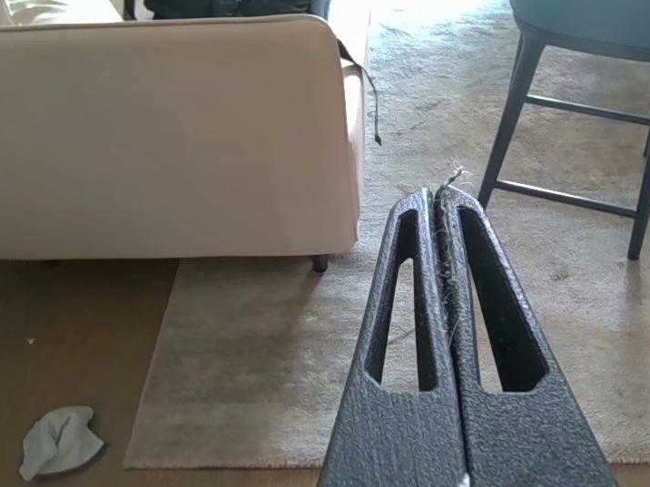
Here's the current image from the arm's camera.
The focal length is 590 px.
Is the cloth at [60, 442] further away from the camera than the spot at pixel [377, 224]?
no
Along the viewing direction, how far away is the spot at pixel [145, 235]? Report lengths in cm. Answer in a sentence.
The estimated depth of the spot at pixel [145, 235] from the camera is 120.5 cm.
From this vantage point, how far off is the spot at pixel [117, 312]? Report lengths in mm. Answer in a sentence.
From the viewpoint of this photo, the spot at pixel [117, 312] is 1365 mm away.
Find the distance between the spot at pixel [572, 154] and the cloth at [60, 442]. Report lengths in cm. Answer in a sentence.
distance from the spot at pixel [572, 154] to the cloth at [60, 442] is roughly 135.8 cm
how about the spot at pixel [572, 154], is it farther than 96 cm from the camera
yes
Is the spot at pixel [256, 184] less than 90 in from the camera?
yes
